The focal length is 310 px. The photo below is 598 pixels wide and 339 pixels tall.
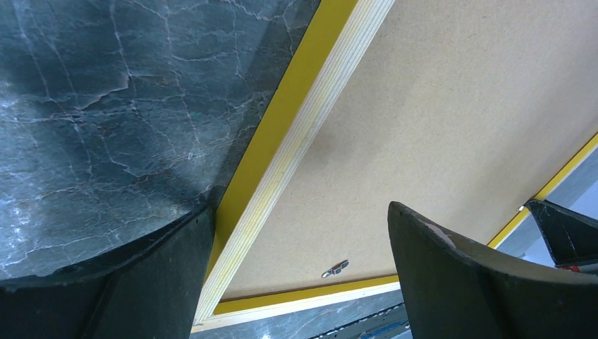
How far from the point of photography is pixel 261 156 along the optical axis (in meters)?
0.130

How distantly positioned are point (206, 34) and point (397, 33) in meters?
0.084

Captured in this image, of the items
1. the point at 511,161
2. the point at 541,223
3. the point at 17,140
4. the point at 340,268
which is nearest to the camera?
the point at 17,140

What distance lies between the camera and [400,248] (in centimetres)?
12.7

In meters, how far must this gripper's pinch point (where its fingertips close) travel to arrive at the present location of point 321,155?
0.030

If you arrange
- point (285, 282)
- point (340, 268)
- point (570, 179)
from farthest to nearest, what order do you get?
point (570, 179), point (340, 268), point (285, 282)

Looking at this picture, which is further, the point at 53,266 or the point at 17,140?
the point at 53,266

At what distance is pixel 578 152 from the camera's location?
1.254ft

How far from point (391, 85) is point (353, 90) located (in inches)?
0.98

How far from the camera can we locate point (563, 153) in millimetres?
367

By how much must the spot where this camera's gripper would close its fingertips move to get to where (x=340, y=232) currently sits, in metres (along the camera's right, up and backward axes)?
(0.028, -0.025, -0.066)

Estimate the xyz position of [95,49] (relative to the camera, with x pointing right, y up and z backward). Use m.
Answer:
(-0.062, 0.036, -0.090)

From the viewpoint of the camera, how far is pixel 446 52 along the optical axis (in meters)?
0.161

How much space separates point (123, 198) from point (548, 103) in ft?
1.068

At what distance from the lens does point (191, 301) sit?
11.6 centimetres

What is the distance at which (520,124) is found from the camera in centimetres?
25.8

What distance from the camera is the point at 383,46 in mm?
137

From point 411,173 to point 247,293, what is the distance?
0.139 metres

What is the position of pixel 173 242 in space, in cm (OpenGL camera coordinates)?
(-4.3, -2.4, -10.0)

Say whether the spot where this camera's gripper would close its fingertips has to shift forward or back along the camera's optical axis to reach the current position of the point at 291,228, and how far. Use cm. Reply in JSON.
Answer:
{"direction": "forward", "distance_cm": 3.3}

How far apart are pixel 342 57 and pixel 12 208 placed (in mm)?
129

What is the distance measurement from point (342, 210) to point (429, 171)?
7.8cm

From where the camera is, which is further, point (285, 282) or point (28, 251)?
point (285, 282)

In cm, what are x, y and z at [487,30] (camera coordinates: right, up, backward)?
(10.1, 7.7, -16.6)

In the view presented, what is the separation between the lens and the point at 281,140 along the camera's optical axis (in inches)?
4.83

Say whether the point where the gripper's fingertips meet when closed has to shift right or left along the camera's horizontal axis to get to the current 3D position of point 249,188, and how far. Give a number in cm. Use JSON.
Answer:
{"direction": "left", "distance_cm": 2.2}

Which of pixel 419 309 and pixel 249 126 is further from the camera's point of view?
pixel 249 126
